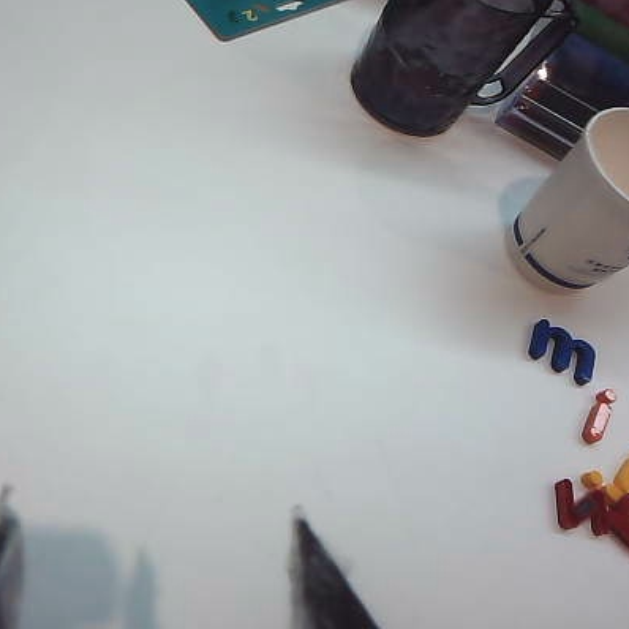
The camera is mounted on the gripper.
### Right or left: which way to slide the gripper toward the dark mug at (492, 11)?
Right, as far as I can tell.

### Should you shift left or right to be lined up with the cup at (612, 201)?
Right.

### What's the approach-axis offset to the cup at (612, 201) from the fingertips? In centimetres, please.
Estimated 24 cm.

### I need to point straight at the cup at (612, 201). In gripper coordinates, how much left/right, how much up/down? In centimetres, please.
Go 19 cm to the right and 7 cm down.

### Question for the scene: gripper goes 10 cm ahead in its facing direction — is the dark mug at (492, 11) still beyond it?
yes

